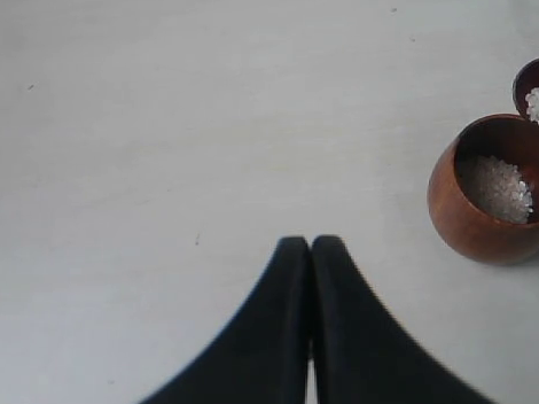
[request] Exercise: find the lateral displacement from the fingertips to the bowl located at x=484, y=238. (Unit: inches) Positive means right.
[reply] +3.8
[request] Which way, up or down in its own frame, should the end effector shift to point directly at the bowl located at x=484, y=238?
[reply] down
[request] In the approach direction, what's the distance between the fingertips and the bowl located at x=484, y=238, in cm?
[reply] 16.6
